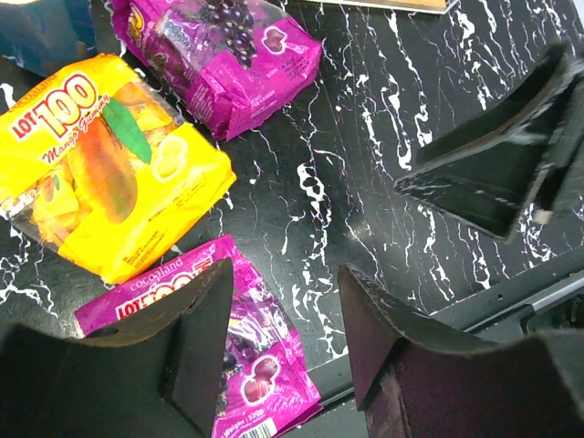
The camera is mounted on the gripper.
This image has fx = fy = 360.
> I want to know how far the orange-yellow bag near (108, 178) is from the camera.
approximately 26.0 centimetres
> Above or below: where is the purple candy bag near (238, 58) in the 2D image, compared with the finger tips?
above
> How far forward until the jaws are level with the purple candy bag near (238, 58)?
approximately 21.5 centimetres
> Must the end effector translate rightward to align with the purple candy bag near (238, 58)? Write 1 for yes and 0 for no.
0
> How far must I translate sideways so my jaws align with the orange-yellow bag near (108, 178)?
13.5 centimetres to the left
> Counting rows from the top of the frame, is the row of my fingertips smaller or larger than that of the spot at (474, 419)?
smaller
